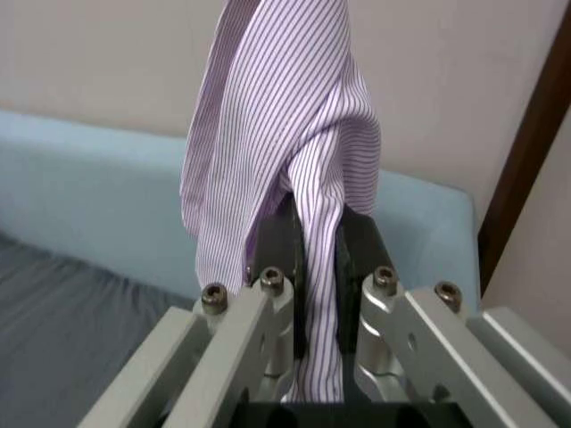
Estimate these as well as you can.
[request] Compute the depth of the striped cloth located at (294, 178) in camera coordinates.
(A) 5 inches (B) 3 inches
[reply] A
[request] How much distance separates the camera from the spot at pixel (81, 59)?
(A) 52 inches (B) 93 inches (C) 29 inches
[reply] C
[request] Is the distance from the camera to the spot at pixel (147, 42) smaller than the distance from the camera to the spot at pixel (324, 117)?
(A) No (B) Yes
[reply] A
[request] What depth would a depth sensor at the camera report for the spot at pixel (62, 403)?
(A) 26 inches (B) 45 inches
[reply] A
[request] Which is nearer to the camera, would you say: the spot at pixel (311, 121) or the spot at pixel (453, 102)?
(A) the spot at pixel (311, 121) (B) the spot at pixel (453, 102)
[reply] A
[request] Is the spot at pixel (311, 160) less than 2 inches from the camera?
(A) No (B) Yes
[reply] A
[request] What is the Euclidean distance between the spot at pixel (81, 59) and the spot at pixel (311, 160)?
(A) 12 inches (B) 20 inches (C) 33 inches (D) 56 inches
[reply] C
